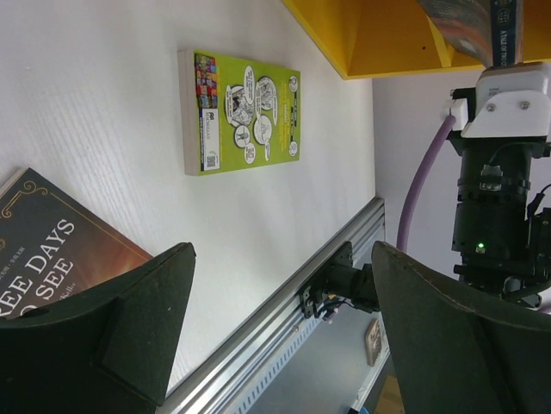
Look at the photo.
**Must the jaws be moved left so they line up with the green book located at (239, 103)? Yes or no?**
Yes

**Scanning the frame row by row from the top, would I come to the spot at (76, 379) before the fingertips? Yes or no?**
No.

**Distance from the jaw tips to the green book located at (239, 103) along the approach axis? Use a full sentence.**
To be level with the green book located at (239, 103), the gripper must still advance 27.2 cm.

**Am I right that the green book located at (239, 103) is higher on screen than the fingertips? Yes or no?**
Yes.

